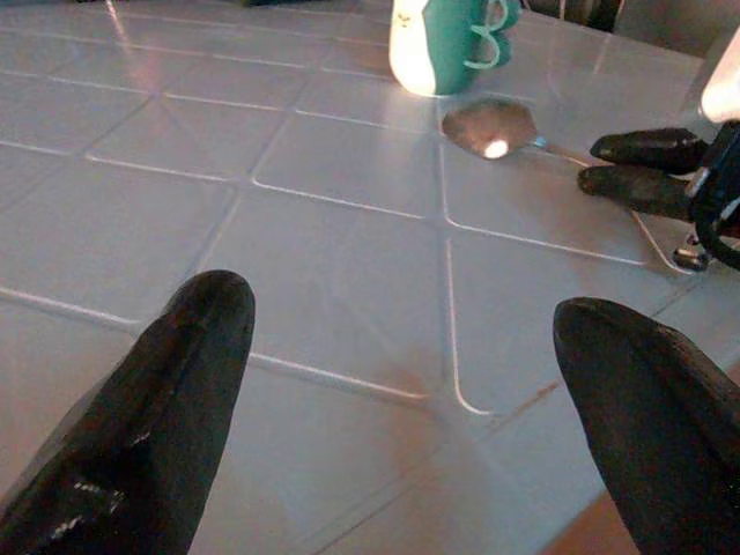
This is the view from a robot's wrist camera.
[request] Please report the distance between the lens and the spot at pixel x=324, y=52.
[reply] around 17.8 inches
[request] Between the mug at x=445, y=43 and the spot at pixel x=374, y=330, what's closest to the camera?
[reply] the spot at pixel x=374, y=330
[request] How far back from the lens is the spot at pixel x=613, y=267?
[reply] around 8.4 inches
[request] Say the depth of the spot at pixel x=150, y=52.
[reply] around 17.0 inches
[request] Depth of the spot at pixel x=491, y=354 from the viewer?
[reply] around 6.7 inches
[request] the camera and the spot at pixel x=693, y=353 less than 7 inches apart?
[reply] yes
